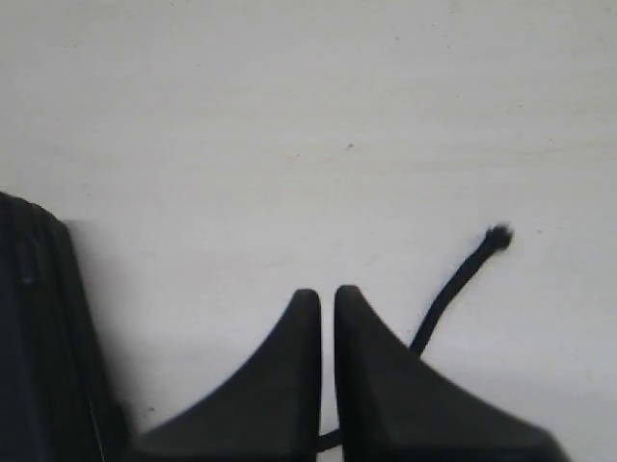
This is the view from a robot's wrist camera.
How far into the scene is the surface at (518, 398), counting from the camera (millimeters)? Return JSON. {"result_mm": 223}
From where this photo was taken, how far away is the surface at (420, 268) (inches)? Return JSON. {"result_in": 9.8}
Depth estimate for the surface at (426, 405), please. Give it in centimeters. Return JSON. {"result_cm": 6.4}
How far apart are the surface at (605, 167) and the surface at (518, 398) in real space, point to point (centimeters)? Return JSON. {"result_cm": 13.0}
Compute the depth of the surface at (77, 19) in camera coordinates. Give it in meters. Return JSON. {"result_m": 0.342}
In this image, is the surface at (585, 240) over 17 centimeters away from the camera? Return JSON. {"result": true}
